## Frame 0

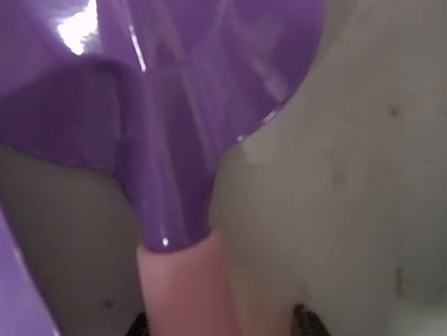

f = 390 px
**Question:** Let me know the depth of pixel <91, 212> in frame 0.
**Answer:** 9.1 centimeters.

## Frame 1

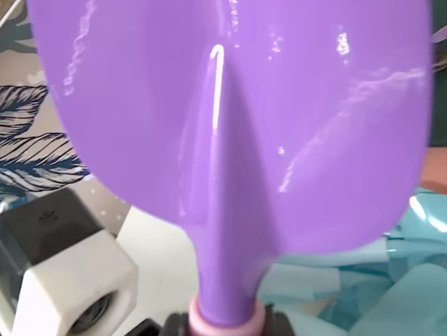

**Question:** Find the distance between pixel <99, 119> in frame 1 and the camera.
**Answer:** 7.7 centimeters.

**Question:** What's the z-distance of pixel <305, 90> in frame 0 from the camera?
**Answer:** 7.8 centimeters.

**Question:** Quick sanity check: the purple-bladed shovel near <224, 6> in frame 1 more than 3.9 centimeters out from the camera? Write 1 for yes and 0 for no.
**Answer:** 1

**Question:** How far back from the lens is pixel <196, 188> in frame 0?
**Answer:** 7.4 centimeters.

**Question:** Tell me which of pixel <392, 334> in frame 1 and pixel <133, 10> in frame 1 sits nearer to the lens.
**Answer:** Pixel <133, 10> in frame 1.

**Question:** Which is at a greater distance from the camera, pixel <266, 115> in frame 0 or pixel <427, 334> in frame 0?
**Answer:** Pixel <427, 334> in frame 0.

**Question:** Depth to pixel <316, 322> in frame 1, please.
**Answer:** 30.9 centimeters.

